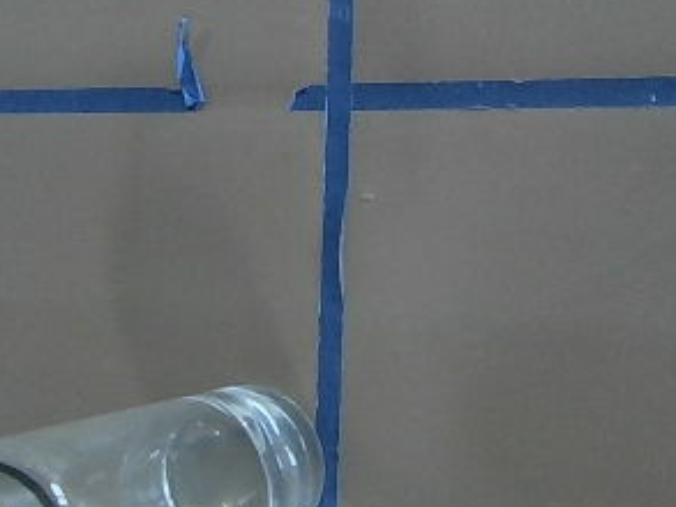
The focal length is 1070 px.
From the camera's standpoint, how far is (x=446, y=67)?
379mm

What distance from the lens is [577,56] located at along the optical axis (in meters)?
0.362

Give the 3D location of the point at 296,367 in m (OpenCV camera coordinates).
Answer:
(-0.015, 0.043, 0.402)

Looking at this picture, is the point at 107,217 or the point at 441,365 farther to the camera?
the point at 107,217

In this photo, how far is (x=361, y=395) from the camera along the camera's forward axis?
0.393m

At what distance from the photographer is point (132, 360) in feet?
1.400

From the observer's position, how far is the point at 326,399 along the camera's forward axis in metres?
0.398

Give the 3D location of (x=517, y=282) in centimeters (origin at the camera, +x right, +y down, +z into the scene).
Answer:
(6.3, 1.0, 37.1)

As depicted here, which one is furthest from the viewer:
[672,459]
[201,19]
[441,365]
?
[201,19]

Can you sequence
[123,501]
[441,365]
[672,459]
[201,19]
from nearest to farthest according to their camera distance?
1. [123,501]
2. [672,459]
3. [441,365]
4. [201,19]

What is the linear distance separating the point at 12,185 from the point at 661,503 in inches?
11.08

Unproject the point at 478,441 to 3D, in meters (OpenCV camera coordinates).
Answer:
(0.050, 0.066, 0.376)

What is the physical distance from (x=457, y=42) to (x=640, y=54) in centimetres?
6.4

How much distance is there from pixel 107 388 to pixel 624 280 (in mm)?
207

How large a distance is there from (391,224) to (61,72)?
15.4 cm

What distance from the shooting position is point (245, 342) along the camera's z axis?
40.9 centimetres

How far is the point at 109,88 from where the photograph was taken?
429 mm

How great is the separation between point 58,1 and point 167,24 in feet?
0.167

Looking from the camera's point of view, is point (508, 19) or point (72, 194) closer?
point (508, 19)

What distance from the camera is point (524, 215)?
37.0cm

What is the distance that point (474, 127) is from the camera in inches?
14.80

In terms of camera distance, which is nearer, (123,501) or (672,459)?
(123,501)

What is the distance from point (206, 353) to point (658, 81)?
196 millimetres
